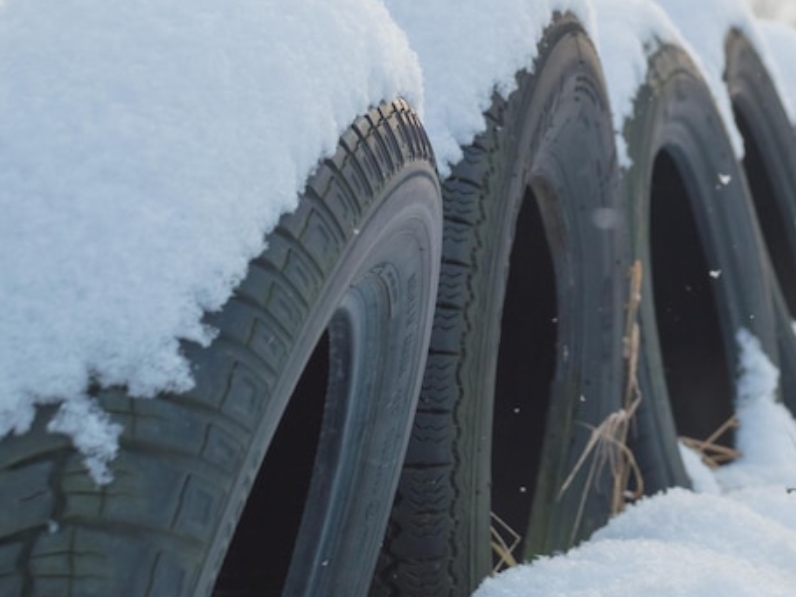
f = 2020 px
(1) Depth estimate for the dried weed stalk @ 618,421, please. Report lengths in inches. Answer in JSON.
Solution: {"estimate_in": 72.0}
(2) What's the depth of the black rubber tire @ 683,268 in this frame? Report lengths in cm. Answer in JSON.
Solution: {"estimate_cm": 234.5}
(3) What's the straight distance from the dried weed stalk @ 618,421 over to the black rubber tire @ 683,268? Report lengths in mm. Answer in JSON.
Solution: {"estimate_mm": 534}
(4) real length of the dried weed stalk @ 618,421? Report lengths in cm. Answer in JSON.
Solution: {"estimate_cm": 22.6}
